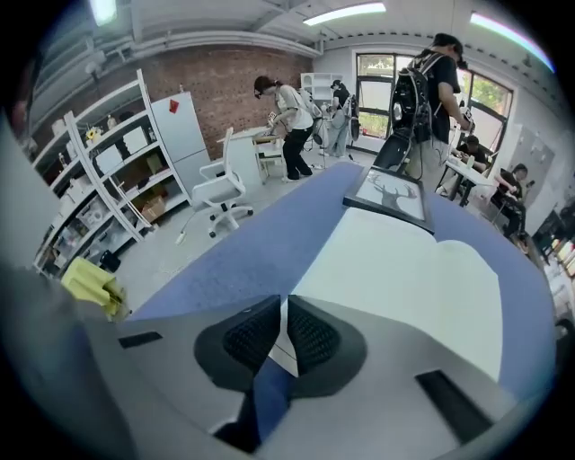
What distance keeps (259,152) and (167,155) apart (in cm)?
129.0

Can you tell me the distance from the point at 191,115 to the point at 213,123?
856 millimetres

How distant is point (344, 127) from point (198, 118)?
2849 mm

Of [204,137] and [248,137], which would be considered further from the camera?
[204,137]

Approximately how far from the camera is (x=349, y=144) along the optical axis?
334.1cm

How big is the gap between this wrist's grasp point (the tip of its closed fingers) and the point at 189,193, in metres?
2.394

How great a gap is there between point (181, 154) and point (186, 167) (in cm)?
21.0

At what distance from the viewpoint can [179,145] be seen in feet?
4.726

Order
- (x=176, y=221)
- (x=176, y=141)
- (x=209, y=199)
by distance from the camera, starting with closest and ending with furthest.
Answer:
(x=209, y=199)
(x=176, y=141)
(x=176, y=221)

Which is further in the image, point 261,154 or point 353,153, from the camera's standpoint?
point 353,153

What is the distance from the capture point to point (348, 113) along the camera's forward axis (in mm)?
1963

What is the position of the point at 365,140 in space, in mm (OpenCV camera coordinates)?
(2244, -2399, 3019)

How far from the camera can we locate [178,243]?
1.492 meters

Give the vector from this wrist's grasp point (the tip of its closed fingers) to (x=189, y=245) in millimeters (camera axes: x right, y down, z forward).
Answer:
(-1154, 168, 1363)

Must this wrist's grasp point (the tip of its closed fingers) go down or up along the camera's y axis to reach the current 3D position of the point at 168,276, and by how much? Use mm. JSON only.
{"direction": "down", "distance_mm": 495}

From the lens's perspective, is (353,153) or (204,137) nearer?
(204,137)

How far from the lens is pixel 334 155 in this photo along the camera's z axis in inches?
116.63

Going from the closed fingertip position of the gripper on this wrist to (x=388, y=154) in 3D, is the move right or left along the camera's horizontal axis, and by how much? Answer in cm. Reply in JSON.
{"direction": "right", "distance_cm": 84.5}

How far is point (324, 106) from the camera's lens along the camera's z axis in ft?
8.017

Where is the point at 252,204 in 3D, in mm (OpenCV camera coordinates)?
(-429, -329, 1860)

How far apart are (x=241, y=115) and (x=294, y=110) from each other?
1636 millimetres

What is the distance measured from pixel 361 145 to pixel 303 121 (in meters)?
2.756

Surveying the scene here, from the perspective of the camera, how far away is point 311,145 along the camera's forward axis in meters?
3.293

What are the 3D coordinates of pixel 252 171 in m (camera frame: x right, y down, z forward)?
(-0.495, -0.894, 2.018)

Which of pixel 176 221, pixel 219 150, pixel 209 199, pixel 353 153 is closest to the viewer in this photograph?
pixel 209 199

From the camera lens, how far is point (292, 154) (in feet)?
6.040

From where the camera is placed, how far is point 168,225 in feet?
5.771
